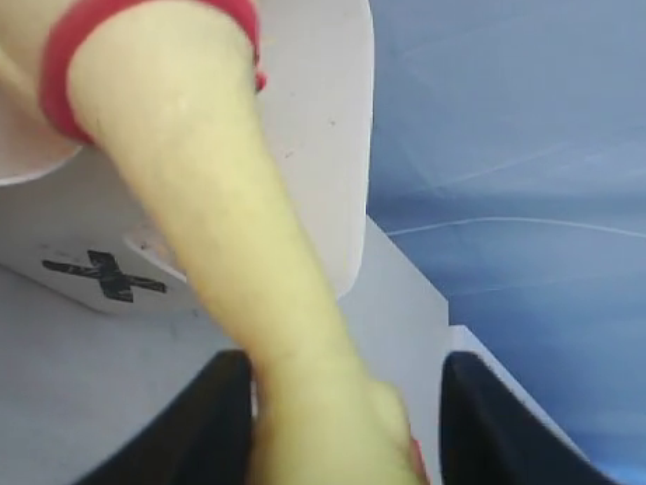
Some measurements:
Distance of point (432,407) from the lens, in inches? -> 32.3 inches
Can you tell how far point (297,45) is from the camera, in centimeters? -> 47.2 centimeters
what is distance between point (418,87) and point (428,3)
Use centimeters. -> 11.0 centimeters
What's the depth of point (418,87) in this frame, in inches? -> 28.1 inches
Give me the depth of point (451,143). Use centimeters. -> 78.4 centimeters
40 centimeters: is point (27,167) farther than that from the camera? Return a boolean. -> false
